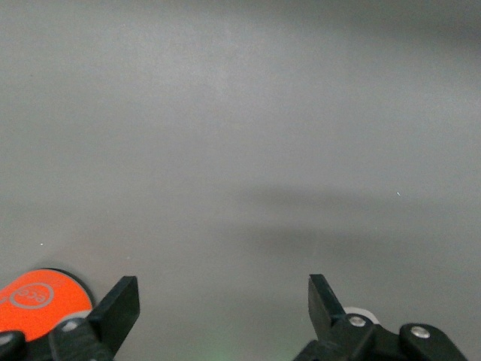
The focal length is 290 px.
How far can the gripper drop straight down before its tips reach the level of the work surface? About 39.6 cm
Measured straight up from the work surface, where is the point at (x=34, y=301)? About 9.8 cm
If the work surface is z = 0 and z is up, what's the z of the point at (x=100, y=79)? About 0.0 cm
